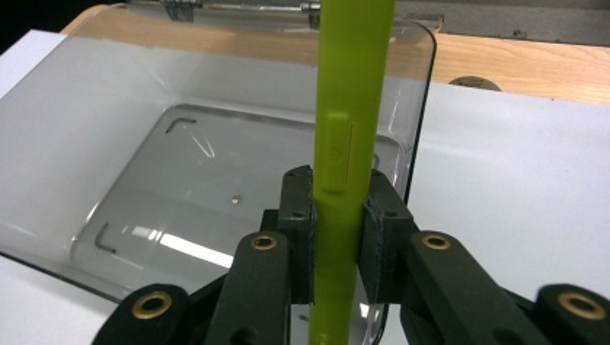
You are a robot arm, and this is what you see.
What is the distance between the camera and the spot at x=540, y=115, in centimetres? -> Somewhere near 23.8 centimetres.
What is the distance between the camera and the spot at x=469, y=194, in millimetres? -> 214 millimetres.
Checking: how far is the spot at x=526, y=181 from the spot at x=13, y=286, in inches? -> Straight line: 14.5 inches.
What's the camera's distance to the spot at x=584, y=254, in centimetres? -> Its depth is about 18.4 centimetres.
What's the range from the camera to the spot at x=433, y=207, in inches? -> About 8.4 inches from the camera.
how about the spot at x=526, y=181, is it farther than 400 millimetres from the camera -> no
